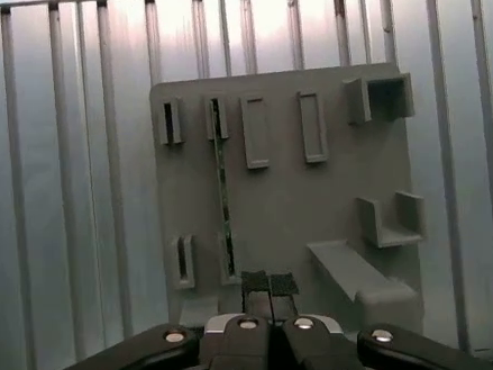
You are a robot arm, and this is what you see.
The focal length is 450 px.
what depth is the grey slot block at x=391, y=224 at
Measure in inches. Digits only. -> 14.1
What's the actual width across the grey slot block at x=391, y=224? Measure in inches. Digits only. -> 1.8
